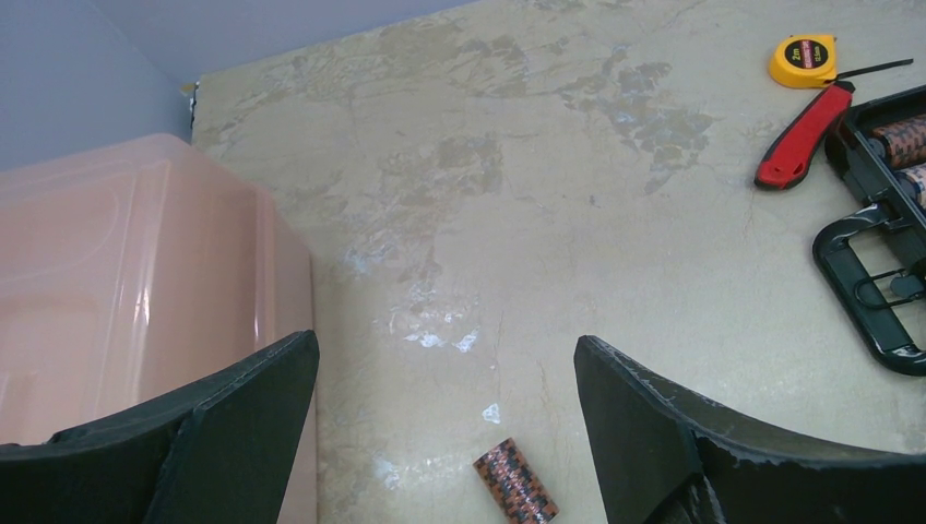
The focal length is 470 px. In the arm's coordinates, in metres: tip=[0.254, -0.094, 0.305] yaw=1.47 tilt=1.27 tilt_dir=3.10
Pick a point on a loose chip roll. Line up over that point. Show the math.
Loose chip roll: pixel (515, 493)
Spot straight below the gripper: (521, 429)
Error right in the image ≈ -0.003 m
Error up in the image ≈ -0.051 m
Image right, in the arm's axes = (cos(yaw), sin(yaw)) = (cos(1.47), sin(1.47)) = (0.101, 0.995)
Image up, in the arm's axes = (-sin(yaw), cos(yaw)) = (-0.995, 0.101)
Move = error right × image right + error up × image up = -0.003 × (0.101, 0.995) + (-0.051) × (-0.995, 0.101) = (0.050, -0.008) m
Target = tip + move = (0.254, -0.094) + (0.050, -0.008) = (0.304, -0.102) m
Length of the move = √(0.050² + (-0.008)²) = 0.051 m
Already lined up (within 0.02 m)? 0.051 ≥ 0.02, so no
